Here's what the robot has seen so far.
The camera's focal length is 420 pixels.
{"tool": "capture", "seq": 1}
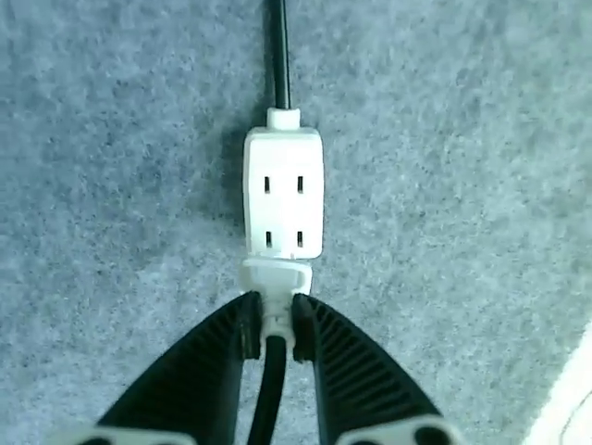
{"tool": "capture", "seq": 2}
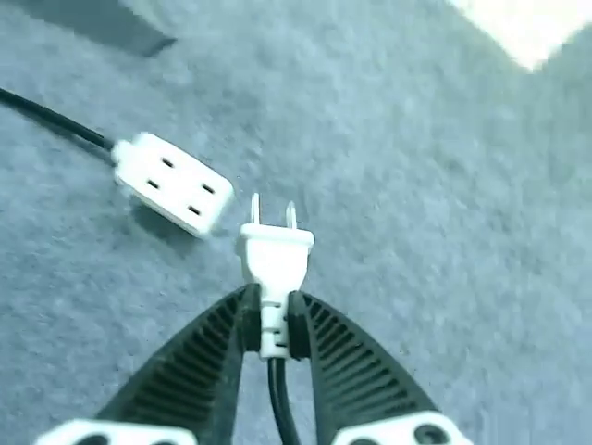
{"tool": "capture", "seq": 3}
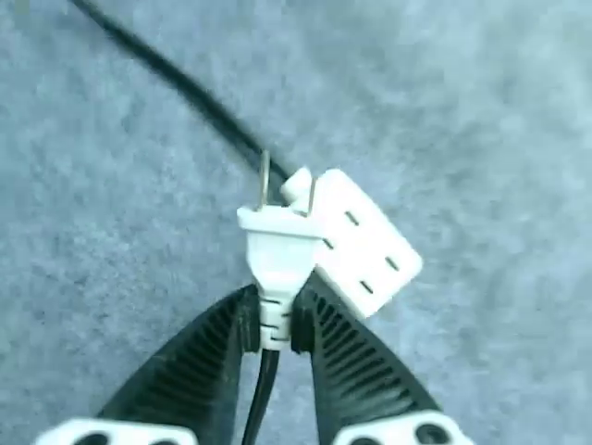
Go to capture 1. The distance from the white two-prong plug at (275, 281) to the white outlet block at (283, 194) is 31 millimetres.
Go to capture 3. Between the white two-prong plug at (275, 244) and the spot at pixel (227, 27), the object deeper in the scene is the spot at pixel (227, 27).
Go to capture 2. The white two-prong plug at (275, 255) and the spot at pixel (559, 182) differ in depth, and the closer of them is the white two-prong plug at (275, 255).
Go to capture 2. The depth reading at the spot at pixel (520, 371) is 232 millimetres.
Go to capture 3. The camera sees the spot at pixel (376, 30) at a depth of 148 millimetres.
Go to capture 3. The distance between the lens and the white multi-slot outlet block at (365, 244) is 138 millimetres.
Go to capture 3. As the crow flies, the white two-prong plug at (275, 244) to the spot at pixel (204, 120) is 57 millimetres.
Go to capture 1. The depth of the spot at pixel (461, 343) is 206 millimetres.
